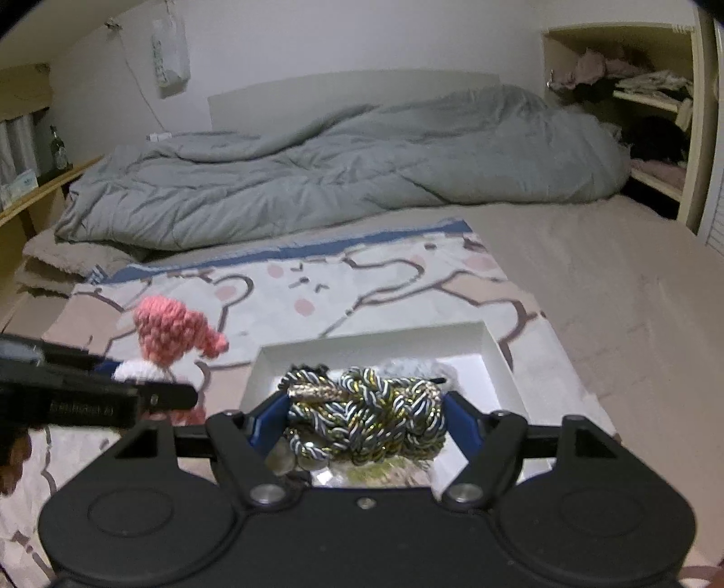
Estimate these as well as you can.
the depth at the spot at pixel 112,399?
~0.115 m
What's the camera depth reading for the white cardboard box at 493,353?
~0.343 m
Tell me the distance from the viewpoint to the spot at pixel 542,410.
~0.303 m
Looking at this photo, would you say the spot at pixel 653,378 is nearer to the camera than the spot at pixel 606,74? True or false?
true
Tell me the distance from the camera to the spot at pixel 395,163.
~0.799 m
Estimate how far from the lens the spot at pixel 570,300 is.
~0.485 m
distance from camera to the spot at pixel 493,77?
~1.045 m
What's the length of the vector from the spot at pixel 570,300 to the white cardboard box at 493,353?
~0.253 m
